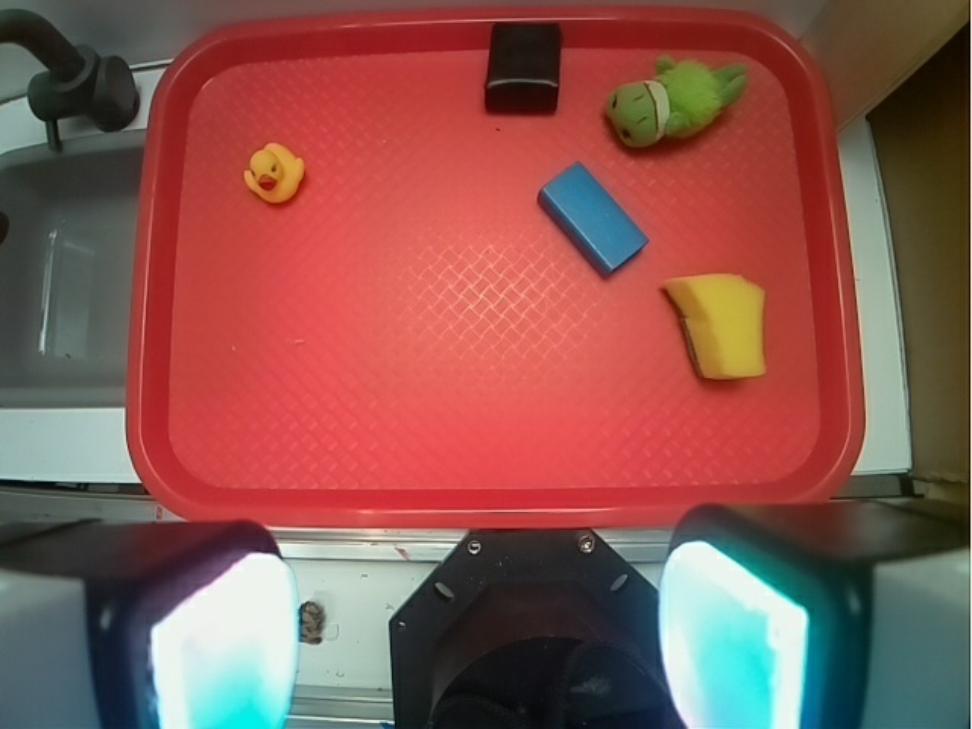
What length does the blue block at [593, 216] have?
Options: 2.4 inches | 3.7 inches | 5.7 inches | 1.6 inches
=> 2.4 inches
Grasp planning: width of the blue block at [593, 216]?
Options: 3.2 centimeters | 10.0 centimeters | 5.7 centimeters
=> 3.2 centimeters
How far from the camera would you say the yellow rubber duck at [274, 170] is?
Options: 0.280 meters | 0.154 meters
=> 0.280 meters
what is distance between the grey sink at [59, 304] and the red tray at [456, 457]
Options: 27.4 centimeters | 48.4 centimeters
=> 27.4 centimeters
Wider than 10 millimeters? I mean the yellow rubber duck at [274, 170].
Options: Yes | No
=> Yes
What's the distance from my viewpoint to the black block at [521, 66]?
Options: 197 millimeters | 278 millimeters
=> 278 millimeters
